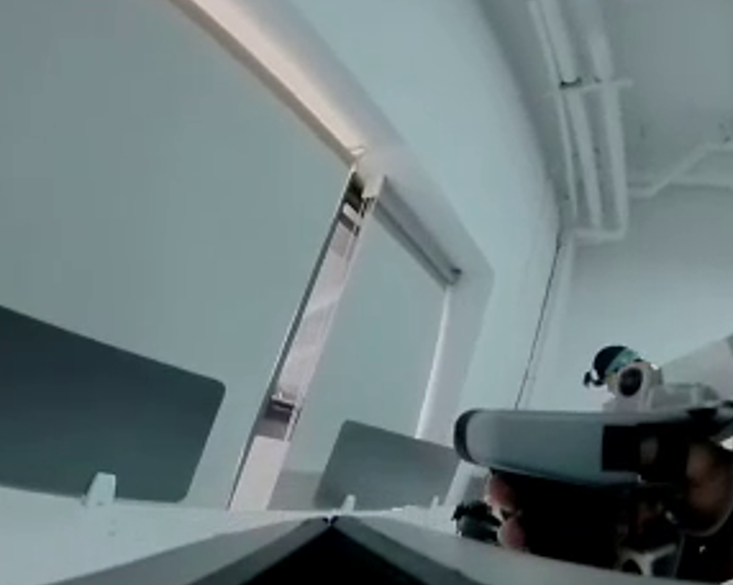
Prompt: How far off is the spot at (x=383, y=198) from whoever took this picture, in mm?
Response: approx. 1274 mm

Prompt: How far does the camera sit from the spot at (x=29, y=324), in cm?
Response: approx. 39.3 cm

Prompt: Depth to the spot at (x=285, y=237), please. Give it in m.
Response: approx. 0.926 m

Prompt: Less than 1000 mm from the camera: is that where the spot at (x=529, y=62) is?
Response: no

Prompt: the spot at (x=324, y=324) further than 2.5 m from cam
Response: no

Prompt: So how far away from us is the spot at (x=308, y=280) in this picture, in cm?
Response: approx. 99.9 cm

